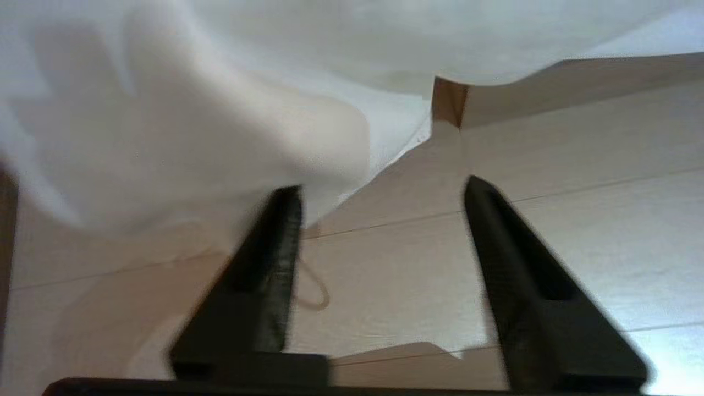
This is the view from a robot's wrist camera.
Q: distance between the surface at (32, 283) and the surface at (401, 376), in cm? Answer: 72 cm
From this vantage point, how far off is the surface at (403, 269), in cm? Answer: 57 cm
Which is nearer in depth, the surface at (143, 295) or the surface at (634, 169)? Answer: The surface at (634, 169)
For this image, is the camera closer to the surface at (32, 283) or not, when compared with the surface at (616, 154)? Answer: Nope
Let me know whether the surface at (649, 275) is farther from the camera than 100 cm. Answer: Nope
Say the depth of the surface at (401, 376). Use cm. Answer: 53 cm
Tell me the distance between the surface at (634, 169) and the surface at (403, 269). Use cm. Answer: 38 cm
